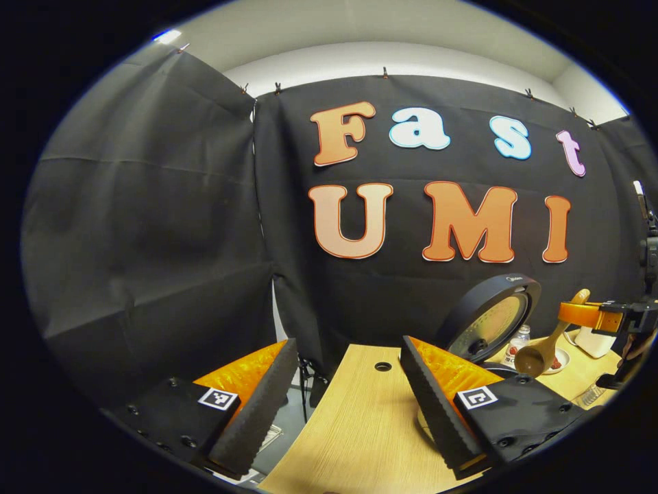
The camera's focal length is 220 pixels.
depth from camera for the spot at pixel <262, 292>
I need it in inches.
35.3 inches
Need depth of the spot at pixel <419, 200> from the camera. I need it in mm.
720 millimetres
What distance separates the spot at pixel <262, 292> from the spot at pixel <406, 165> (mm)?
825 millimetres
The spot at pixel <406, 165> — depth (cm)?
72.4 centimetres
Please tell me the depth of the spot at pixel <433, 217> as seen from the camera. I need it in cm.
70.8 centimetres
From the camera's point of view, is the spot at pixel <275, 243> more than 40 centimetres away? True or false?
true
